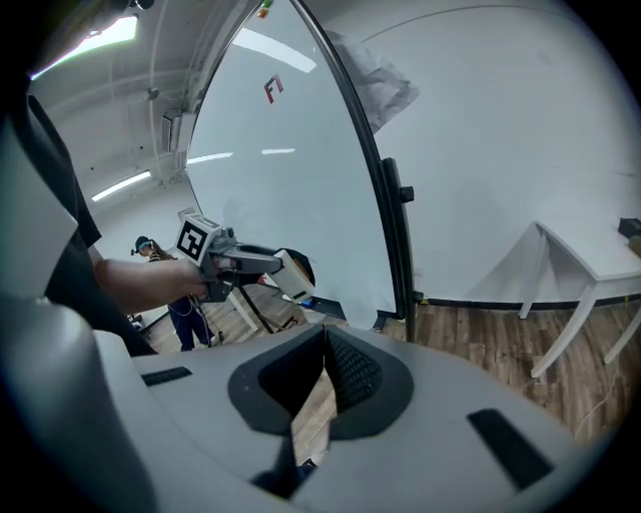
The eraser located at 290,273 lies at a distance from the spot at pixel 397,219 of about 20.5 cm.
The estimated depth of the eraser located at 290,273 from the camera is 27.7 cm.
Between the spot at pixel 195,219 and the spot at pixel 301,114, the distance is 27.0 cm.
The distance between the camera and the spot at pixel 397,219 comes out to 21.8 cm.
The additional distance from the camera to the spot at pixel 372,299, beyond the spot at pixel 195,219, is 13.6 cm.
